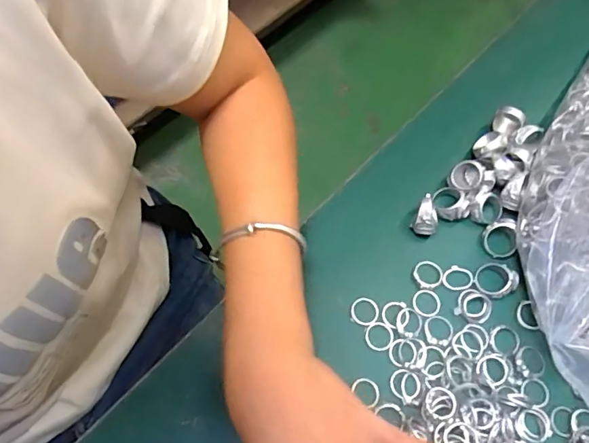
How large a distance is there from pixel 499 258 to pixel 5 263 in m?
0.33

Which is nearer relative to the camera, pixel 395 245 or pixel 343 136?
pixel 395 245

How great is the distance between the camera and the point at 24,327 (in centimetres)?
24.0

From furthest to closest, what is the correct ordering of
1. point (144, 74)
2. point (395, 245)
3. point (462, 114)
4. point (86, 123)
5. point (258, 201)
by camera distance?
point (462, 114) > point (395, 245) > point (258, 201) > point (144, 74) > point (86, 123)

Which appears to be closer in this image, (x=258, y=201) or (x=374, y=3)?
(x=258, y=201)

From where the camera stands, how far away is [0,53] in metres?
0.19

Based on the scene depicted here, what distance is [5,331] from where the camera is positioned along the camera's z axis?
0.23 metres

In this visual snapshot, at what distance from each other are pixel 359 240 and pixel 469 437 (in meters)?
0.15

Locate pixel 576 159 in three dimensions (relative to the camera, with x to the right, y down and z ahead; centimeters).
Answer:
(21.0, -4.6, 36.4)

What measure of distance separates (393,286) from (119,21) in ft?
0.82

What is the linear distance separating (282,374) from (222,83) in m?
0.20

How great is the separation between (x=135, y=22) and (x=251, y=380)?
0.663ft

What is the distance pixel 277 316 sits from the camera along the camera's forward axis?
293 millimetres

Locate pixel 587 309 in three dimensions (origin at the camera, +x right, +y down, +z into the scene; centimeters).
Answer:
(19.4, 5.8, 32.2)

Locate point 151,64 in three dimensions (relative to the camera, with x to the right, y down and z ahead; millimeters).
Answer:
(-79, -86, 270)

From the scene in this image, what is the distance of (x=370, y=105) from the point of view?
1.35m

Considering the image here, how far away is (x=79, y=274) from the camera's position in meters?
0.27

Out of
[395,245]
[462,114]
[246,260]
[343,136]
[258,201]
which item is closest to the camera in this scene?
[246,260]

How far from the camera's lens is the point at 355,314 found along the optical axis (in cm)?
35.7

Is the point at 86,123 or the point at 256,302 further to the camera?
the point at 256,302

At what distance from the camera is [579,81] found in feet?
1.39

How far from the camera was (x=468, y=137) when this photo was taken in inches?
16.11

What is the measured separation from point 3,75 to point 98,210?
92 mm
